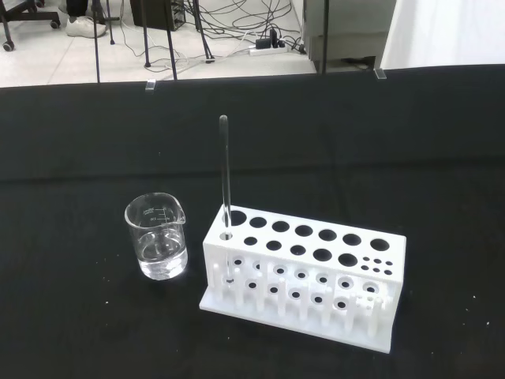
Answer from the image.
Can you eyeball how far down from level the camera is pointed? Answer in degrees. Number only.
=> 41
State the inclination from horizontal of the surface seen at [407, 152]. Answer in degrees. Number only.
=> 0
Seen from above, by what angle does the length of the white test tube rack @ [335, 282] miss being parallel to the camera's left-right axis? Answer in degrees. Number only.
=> 16
